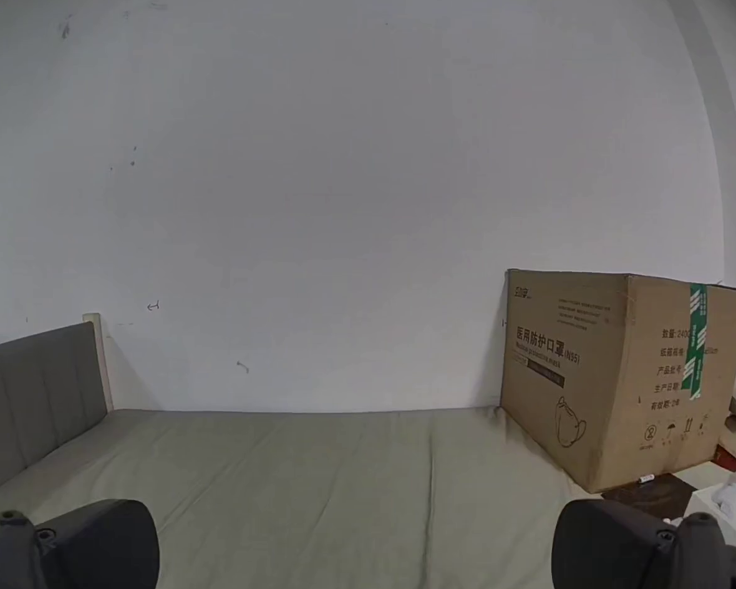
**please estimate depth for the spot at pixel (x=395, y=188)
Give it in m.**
Around 1.16 meters.

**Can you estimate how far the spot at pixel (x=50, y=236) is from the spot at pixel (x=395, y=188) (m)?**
1.38 meters or so.

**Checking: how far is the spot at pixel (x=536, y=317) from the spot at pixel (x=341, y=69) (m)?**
My estimate is 1.06 meters.

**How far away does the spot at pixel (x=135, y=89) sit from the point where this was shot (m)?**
1.05 meters, roughly.

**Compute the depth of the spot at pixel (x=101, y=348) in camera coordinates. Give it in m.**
It's 1.09 meters away.

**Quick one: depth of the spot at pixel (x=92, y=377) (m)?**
1.01 meters from the camera.

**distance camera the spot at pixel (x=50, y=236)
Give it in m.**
Depth: 1.05 meters.

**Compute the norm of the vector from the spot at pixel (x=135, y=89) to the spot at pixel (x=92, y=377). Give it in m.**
Looks like 1.12 meters.

